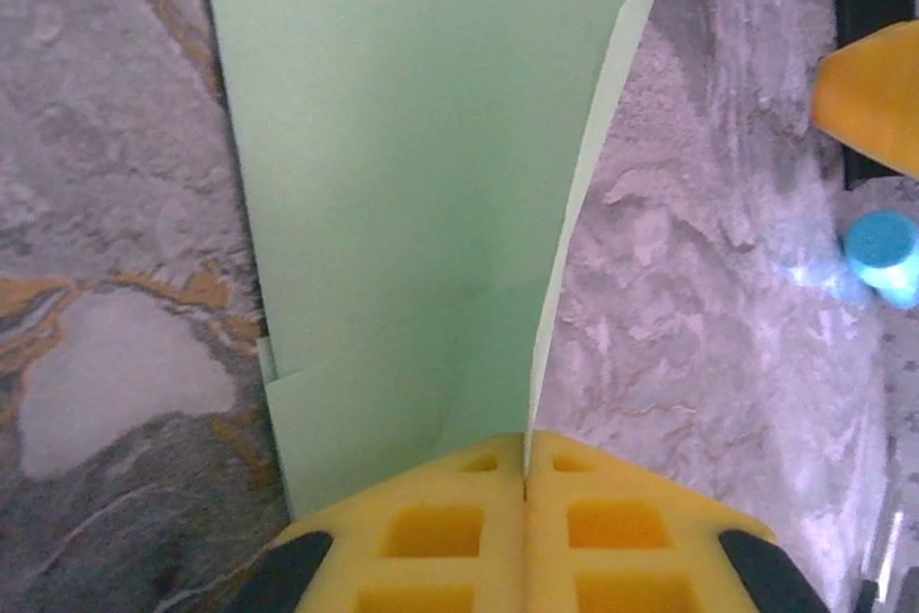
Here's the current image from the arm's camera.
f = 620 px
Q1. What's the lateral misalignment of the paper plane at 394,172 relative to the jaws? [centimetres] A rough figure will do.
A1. 2 cm left.

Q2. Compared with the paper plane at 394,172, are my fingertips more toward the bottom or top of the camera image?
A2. Bottom.

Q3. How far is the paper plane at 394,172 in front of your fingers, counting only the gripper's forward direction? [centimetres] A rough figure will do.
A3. Approximately 2 cm.

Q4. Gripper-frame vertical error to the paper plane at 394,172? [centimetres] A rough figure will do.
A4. 4 cm up.

